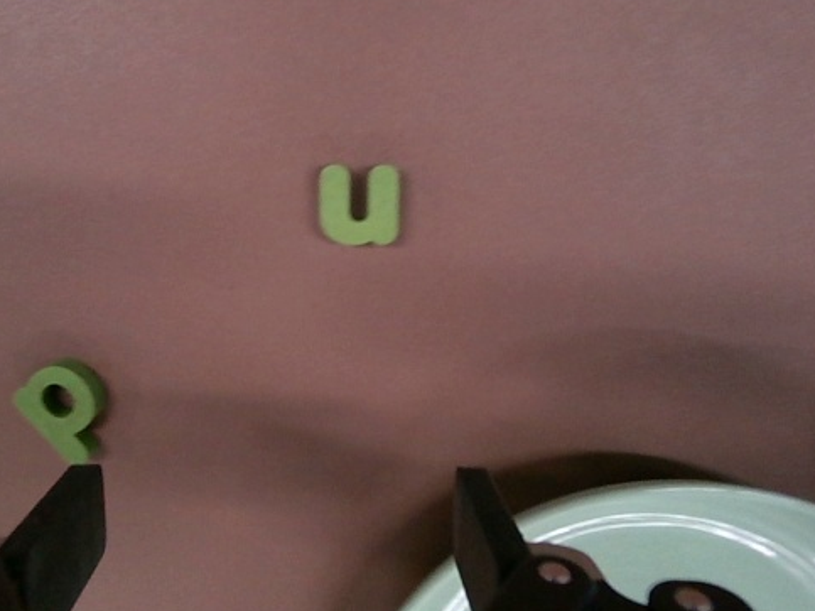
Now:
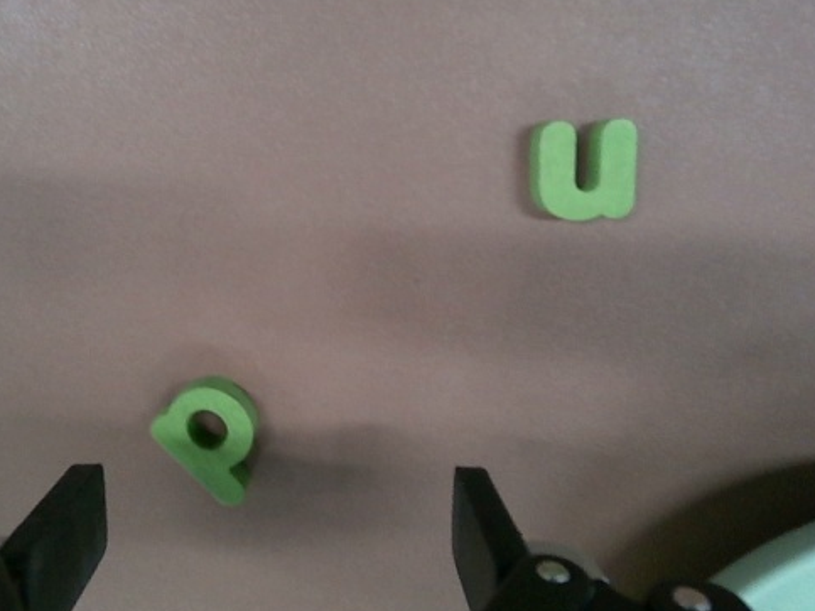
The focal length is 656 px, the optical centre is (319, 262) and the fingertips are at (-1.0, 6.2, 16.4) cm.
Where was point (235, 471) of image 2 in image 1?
[80, 436]
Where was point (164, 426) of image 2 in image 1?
[23, 396]
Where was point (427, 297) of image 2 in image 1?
[238, 301]
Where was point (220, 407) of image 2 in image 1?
[68, 383]
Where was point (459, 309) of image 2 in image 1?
[263, 312]
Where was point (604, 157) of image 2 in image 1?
[372, 195]
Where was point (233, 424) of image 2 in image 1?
[79, 398]
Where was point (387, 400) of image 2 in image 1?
[207, 384]
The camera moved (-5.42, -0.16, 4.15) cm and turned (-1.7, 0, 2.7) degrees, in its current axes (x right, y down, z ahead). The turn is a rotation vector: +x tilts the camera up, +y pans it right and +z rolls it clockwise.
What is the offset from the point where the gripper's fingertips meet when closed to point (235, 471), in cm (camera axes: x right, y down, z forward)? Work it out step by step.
Same point in image 1: (80, 436)
Lens distortion: small
With the camera's turn undone = (80, 436) rotated by (1.7, 0, -2.7) degrees = (90, 426)
Shift in x = 90 - 235 = -145 px
Pixels from centre = 90 - 319 = -229 px
Depth = (focal length · move right - pixels from centre · move ahead) / shift = (656 · (-5.42) - (-229) · 4.15) / (-145) = (-3555.52 - (-950.35)) / (-145) = -2605.17 / (-145) = 18.0 cm
Right of the camera = (x - centre x) · depth / focal length = (235 - 319) · 18.0 / 656 = -2.3 cm
Down from the camera = (y - centre y) · depth / focal length = (471 - 262) · 18.0 / 656 = 5.7 cm
Offset = (right, down, depth) - fingertips = (-2.3, 5.7, 18.0) - (-1.0, 6.2, 16.4) = (-1.3, -0.5, 1.6) cm
Between the fingers? no
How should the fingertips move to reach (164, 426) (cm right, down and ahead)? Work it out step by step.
Same point in image 1: (23, 396)
Lens distortion: small
With the camera's turn undone = (23, 396) rotated by (1.7, 0, -2.7) degrees = (31, 390)
Shift in x = 31 - 164 = -133 px
Pixels from centre = 31 - 319 = -288 px
Depth = (focal length · move right - pixels from centre · move ahead) / shift = (656 · (-5.42) - (-288) · 4.15) / (-133) = (-3555.52 - (-1195.2)) / (-133) = -2360.32 / (-133) = 17.7 cm
Right of the camera = (x - centre x) · depth / focal length = (164 - 319) · 17.7 / 656 = -4.2 cm
Down from the camera = (y - centre y) · depth / focal length = (426 - 262) · 17.7 / 656 = 4.4 cm
Offset = (right, down, depth) - fingertips = (-4.2, 4.4, 17.7) - (-1.0, 6.2, 16.4) = (-3.2, -1.8, 1.3) cm
Between the fingers? maybe
